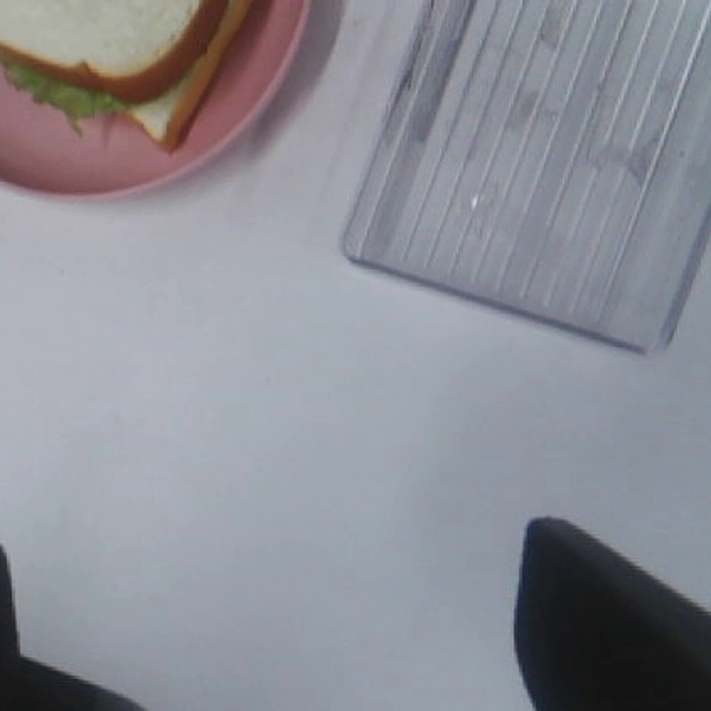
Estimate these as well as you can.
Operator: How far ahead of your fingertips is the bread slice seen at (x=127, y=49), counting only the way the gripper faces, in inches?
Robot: It's 10.3 in.
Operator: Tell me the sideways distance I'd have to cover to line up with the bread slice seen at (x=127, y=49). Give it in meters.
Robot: Something like 0.044 m to the left.
